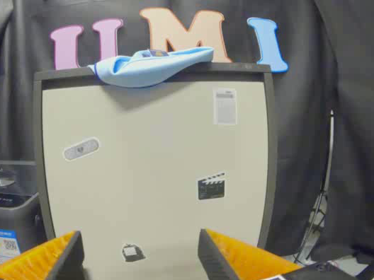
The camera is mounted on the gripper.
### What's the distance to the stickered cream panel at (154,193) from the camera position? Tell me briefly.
Roughly 0.331m from the viewpoint.

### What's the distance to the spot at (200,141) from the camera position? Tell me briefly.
Roughly 0.338m from the viewpoint.

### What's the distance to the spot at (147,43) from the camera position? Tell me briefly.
Roughly 0.765m from the viewpoint.

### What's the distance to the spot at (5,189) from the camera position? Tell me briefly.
Roughly 0.361m from the viewpoint.

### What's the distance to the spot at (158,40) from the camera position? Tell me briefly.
Roughly 0.756m from the viewpoint.

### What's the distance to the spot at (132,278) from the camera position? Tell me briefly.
Roughly 0.332m from the viewpoint.

